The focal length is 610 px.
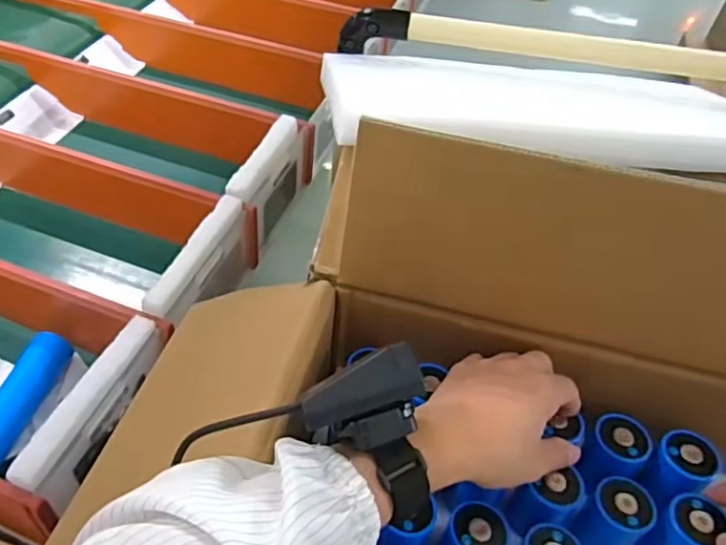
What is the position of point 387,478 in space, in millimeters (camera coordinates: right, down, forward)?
(12, 111, 333)

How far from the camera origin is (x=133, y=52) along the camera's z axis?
1.054 metres

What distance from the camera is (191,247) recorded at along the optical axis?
0.587 m

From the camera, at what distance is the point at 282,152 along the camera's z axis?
2.389 feet

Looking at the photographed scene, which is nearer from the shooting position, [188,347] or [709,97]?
[188,347]

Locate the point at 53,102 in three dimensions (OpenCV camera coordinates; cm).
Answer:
(-47.6, -26.1, 88.7)

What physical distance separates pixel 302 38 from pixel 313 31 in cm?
2.7

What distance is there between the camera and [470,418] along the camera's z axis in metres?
0.374

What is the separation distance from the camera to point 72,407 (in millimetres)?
463

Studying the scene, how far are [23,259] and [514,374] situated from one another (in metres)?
0.583

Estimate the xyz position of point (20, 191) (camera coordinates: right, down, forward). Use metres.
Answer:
(-0.474, -0.112, 0.795)

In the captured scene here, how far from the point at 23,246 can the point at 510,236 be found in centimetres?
57.2

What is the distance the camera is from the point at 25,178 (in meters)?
0.801

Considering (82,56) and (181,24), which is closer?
(82,56)

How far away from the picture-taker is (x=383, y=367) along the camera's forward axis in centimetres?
33.7

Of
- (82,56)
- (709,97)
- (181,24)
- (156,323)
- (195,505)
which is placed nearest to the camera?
(195,505)

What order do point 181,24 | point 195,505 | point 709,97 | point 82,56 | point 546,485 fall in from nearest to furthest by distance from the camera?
point 195,505
point 546,485
point 709,97
point 82,56
point 181,24

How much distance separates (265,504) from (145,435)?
18.8cm

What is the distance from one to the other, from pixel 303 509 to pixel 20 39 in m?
0.977

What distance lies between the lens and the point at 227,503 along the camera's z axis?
29.4 centimetres

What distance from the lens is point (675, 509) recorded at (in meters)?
0.447

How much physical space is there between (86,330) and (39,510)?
0.235 m

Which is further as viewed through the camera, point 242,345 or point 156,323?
point 156,323
